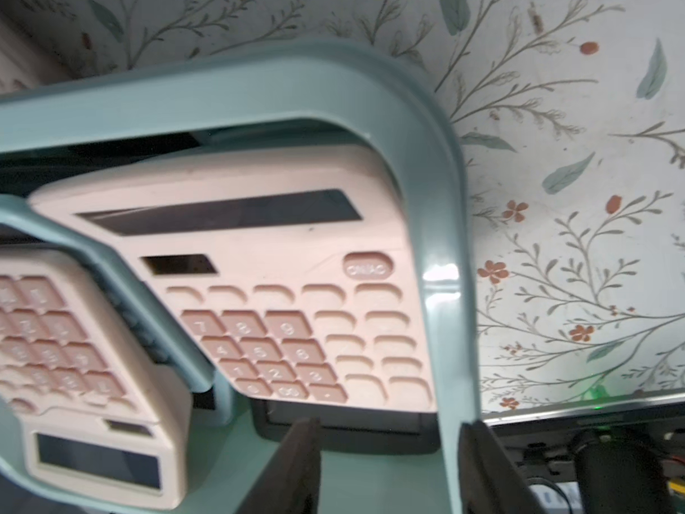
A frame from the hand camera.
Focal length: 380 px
Would you say the calculator at (17, 305) is left or right of the gripper?
left
The calculator at (17, 305) — depth? A rough figure will do.
17 cm
